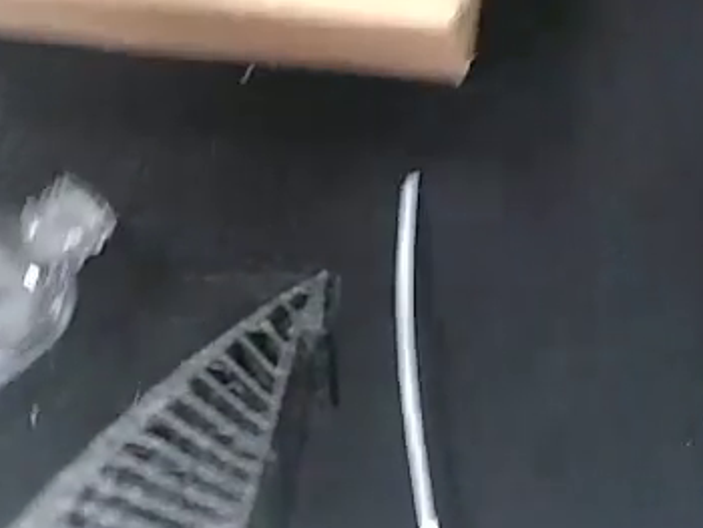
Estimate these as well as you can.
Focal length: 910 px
The tube at 408,348 is at a depth of 23.6 cm.
Along the camera's viewing axis, pixel 428,47 is 20.4 cm out.
The tube at 408,348 and pixel 477,239 sit about 3.3 cm from each other.
Relative to the camera, pixel 617,394 sits at a depth of 22.5 cm.
